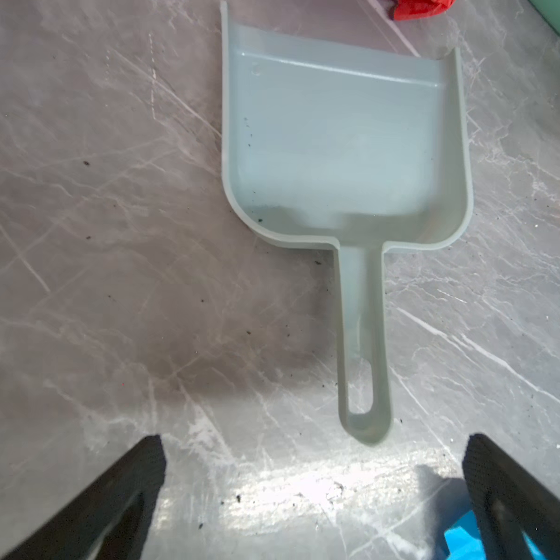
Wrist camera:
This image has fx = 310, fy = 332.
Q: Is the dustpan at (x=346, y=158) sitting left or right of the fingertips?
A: right
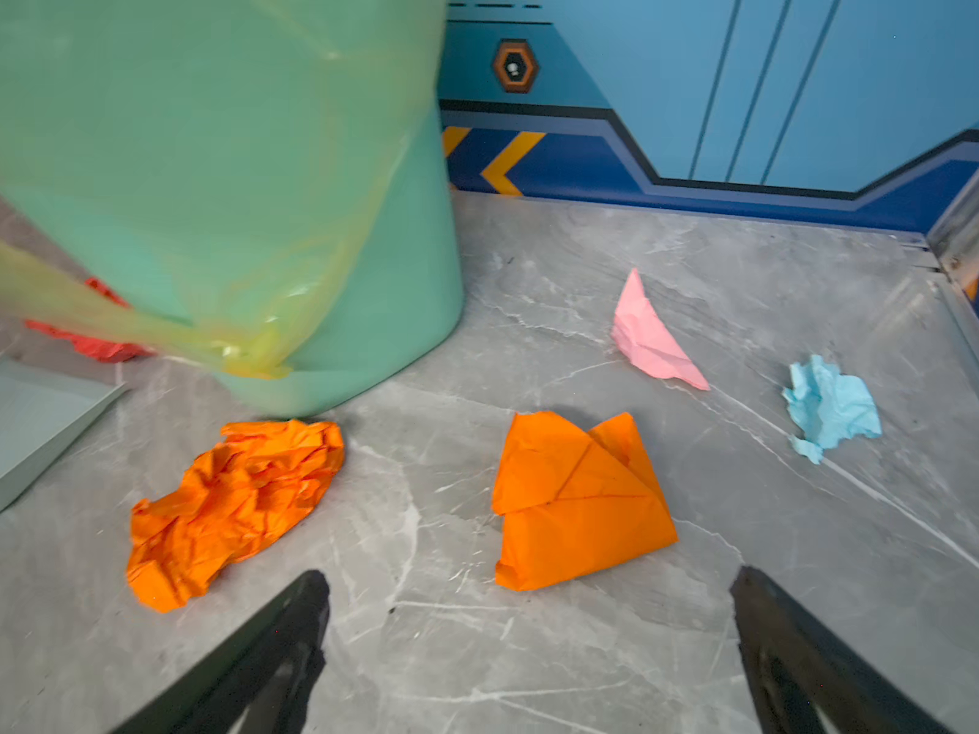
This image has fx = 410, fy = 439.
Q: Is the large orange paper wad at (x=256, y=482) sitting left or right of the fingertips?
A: left
